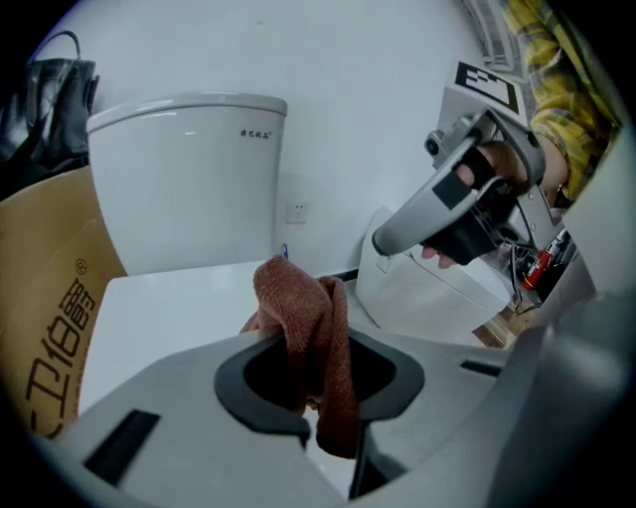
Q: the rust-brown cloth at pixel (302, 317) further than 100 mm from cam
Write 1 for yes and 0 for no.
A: 0
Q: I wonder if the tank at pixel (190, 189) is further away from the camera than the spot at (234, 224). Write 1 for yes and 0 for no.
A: 0
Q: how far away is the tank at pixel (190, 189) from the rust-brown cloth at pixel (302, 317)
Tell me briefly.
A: About 259 mm apart.
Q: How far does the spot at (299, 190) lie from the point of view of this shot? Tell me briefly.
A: Approximately 489 mm.
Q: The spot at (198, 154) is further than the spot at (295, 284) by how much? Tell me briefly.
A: It's 76 mm deeper.
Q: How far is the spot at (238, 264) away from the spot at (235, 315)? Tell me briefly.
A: Straight line: 100 mm.
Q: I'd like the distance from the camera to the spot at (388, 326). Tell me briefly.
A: Around 644 mm.
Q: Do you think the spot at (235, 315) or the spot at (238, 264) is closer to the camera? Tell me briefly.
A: It's the spot at (235, 315).
